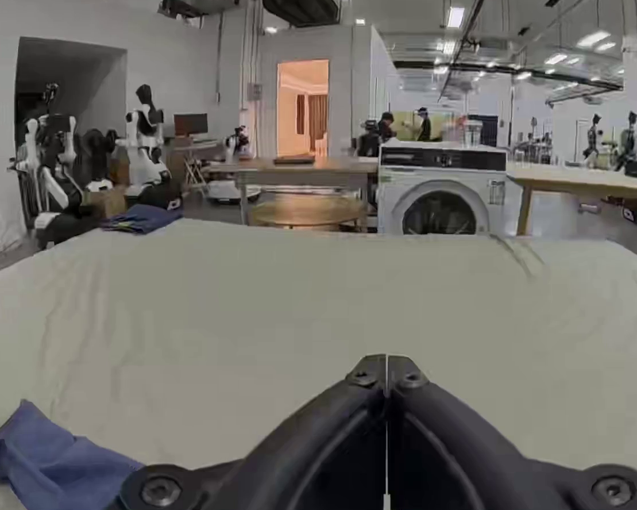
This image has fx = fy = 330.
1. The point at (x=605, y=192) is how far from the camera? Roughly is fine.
About 4 ft.
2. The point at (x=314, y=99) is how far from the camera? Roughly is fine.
About 21 ft.
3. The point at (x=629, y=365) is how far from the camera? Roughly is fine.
About 1 ft.
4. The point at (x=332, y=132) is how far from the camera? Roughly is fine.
About 20 ft.
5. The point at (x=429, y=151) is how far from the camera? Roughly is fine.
About 4 ft.
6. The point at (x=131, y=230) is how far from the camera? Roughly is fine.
About 4 ft.
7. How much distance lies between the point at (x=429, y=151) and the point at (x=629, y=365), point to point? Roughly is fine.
About 4 ft.
